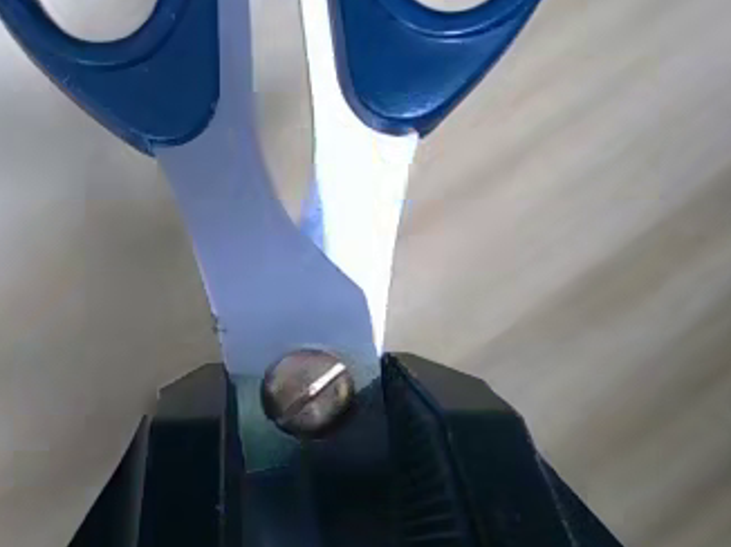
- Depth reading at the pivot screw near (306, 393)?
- The depth is 94 mm.
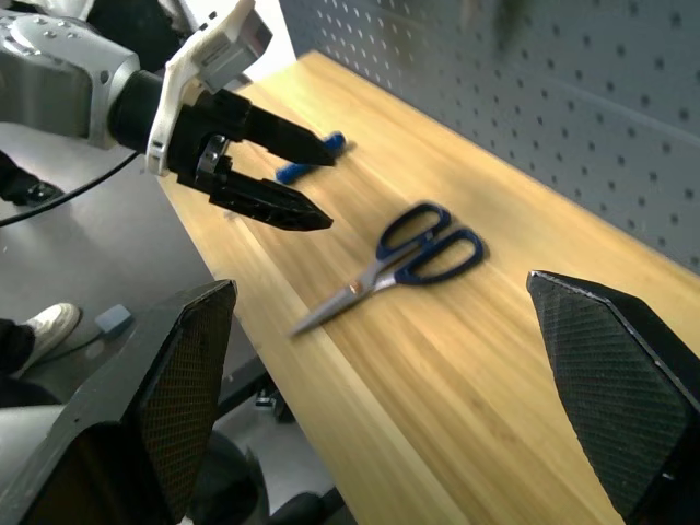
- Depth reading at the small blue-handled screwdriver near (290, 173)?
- The depth is 462 mm.
